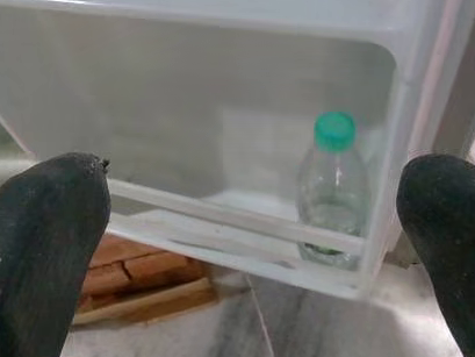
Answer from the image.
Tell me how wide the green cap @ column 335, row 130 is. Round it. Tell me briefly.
The real-world width of the green cap @ column 335, row 130 is close to 3 centimeters.
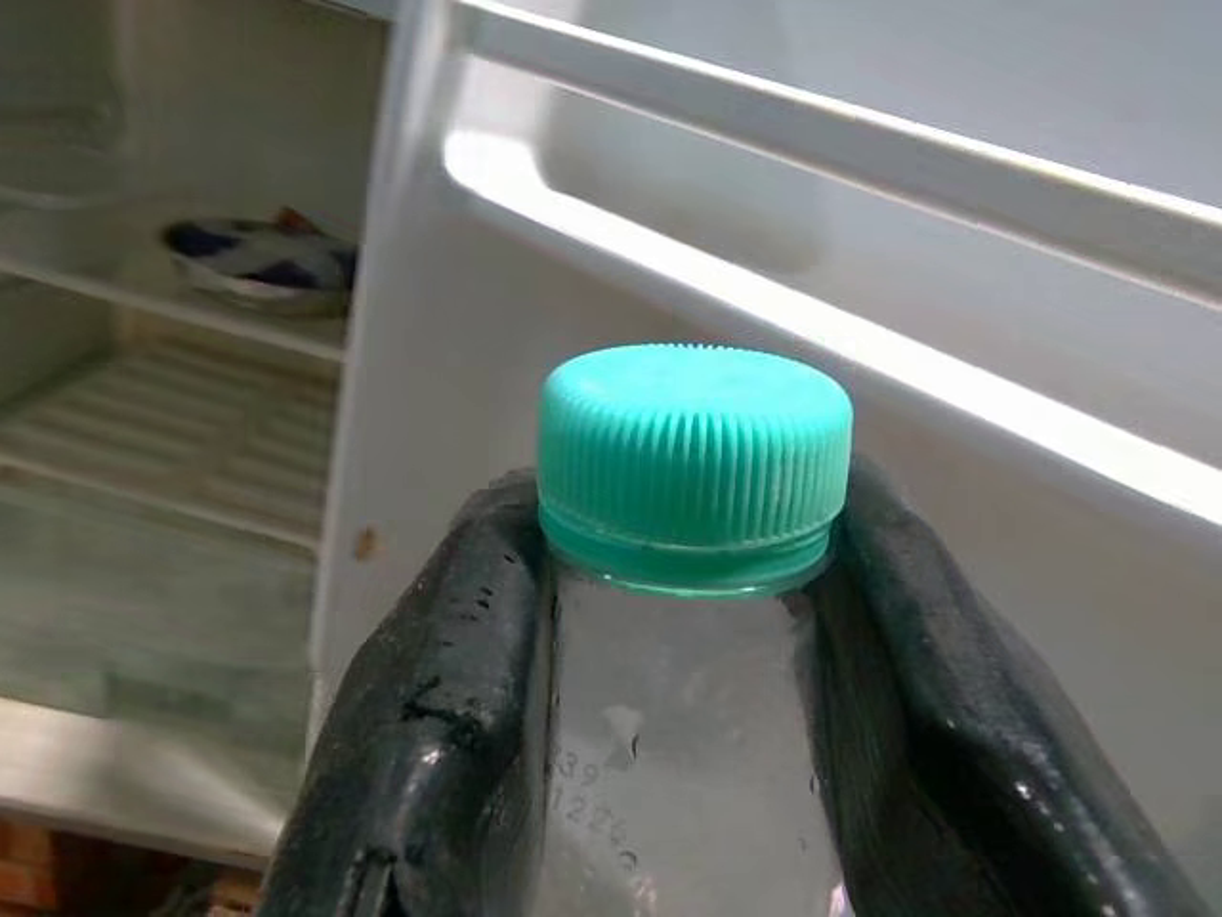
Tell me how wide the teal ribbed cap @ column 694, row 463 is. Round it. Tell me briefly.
The real-world width of the teal ribbed cap @ column 694, row 463 is close to 3 centimeters.
